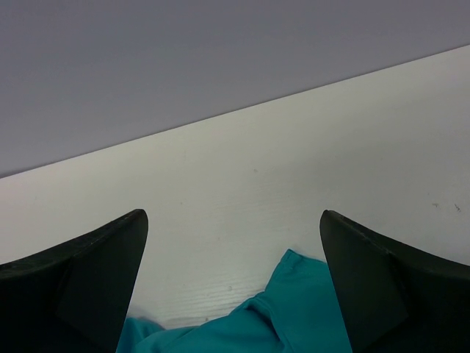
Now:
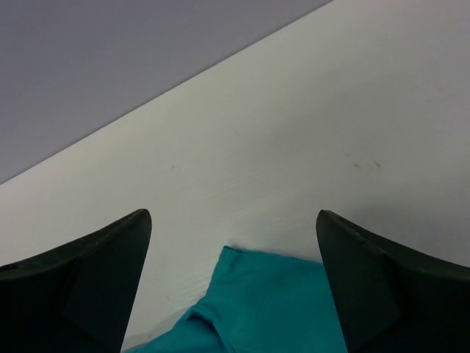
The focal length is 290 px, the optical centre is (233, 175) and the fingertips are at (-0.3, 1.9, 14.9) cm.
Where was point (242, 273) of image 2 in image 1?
[302, 276]
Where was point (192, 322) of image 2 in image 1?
[249, 312]
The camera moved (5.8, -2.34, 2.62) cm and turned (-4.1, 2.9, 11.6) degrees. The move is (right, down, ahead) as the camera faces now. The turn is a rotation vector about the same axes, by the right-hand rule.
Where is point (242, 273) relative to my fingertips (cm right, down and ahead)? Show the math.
Match in image 1: (302, 276)
Lens distortion: small
With the camera's turn undone = (302, 276) rotated by (4.1, -2.9, -11.6) degrees = (302, 239)
Parallax in x = 302 - 242 = 60 px
Pixels from centre = 302 - 233 = 69 px
Depth = (focal length * move right - pixels from centre * move ahead) / parallax = (290 * 5.8 - 69 * 2.62) / 60 = (1682 - 180.78) / 60 = 1501.22 / 60 = 25.0 cm
Right of the camera = (x - centre x) * depth / focal length = (242 - 233) * 25.0 / 290 = 0.8 cm
Down from the camera = (y - centre y) * depth / focal length = (273 - 175) * 25.0 / 290 = 8.4 cm
From the fingertips = (right, down, depth) - fingertips = (0.8, 8.4, 25.0) - (-0.3, 1.9, 14.9) = (1.1, 6.5, 10.1) cm
Between the fingers? no
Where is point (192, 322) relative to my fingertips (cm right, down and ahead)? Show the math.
Match in image 1: (249, 312)
Lens distortion: small
With the camera's turn undone = (249, 312) rotated by (4.1, -2.9, -11.6) degrees = (258, 283)
Parallax in x = 258 - 192 = 66 px
Pixels from centre = 258 - 233 = 25 px
Depth = (focal length * move right - pixels from centre * move ahead) / parallax = (290 * 5.8 - 25 * 2.62) / 66 = (1682 - 65.5) / 66 = 1616.5 / 66 = 24.5 cm
Right of the camera = (x - centre x) * depth / focal length = (192 - 233) * 24.5 / 290 = -3.5 cm
Down from the camera = (y - centre y) * depth / focal length = (322 - 175) * 24.5 / 290 = 12.4 cm
From the fingertips = (right, down, depth) - fingertips = (-3.5, 12.4, 24.5) - (-0.3, 1.9, 14.9) = (-3.2, 10.5, 9.6) cm
Between the fingers? no
